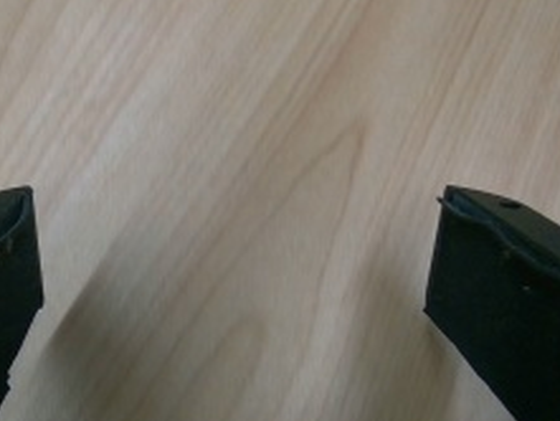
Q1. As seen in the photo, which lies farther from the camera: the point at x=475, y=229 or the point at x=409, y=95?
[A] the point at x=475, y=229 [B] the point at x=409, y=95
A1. B

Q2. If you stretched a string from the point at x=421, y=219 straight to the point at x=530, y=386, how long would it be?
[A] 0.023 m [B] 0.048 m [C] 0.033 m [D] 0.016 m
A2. B

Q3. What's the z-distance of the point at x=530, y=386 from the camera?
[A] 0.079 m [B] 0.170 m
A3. A

